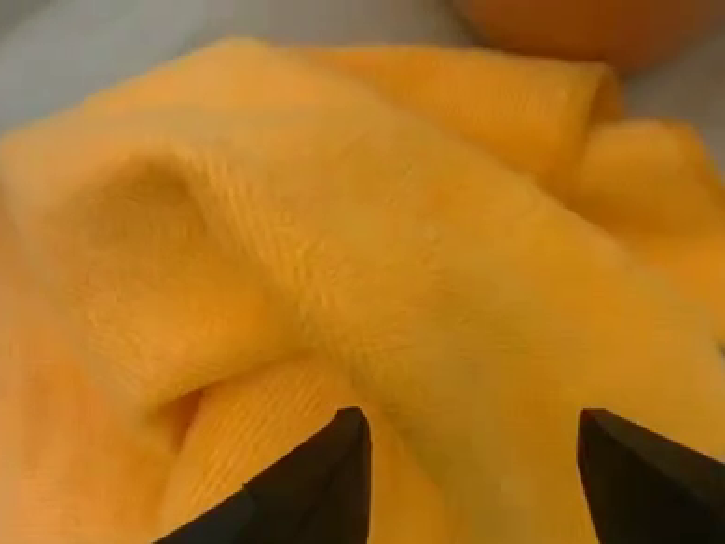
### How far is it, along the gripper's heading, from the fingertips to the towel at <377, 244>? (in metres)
0.028

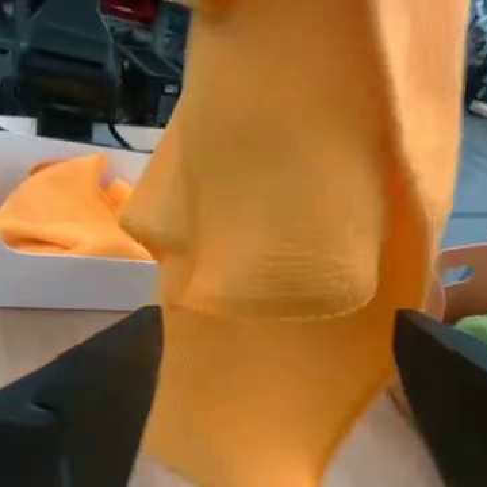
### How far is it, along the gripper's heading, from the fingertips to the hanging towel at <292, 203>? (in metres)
0.014

